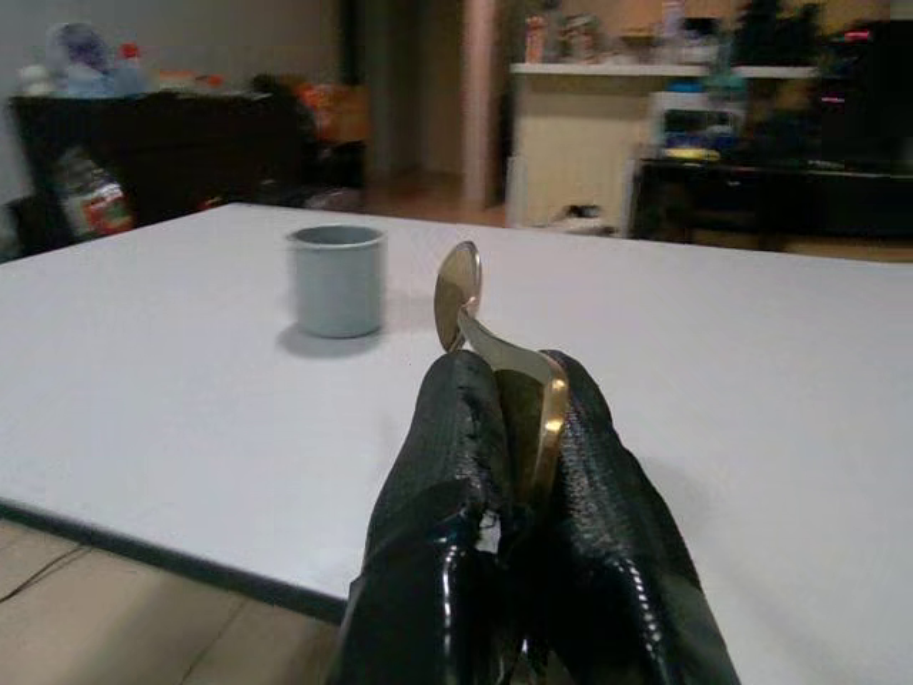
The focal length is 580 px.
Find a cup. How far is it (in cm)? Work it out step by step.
Pixel: (337, 281)
Endpoints: (291, 281), (384, 281)
Apparent size = 384 − 291 = 93 px
Real size ≈ 7.0 cm
Depth = focal length × real size ÷ apparent size = 580 × 7.0 ÷ 93 = 43.7 cm
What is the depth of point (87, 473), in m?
0.296
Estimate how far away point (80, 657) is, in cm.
82.4
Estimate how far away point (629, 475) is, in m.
0.065
